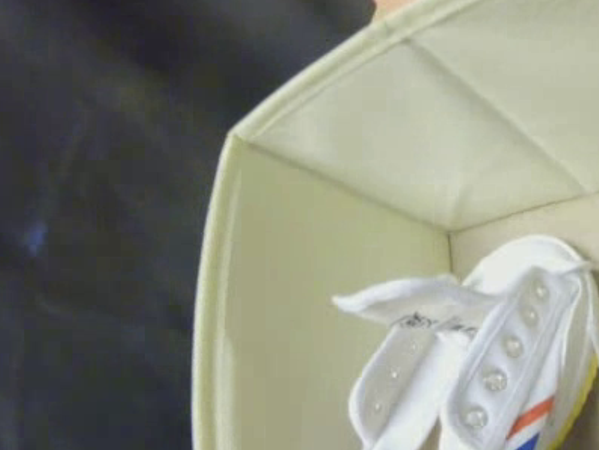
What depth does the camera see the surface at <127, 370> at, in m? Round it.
0.53 metres.
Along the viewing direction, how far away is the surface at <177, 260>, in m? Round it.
0.59 metres.
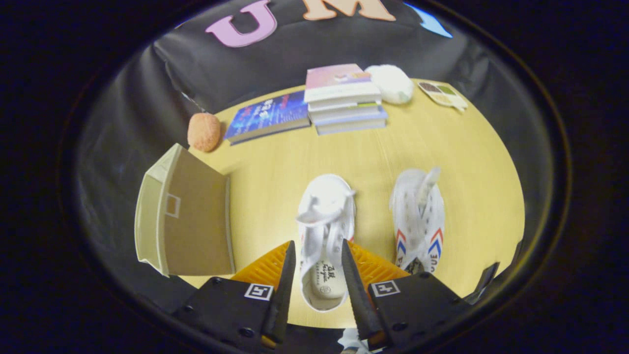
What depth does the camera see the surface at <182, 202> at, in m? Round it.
0.21 metres.
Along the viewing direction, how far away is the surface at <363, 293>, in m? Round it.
0.06 metres.
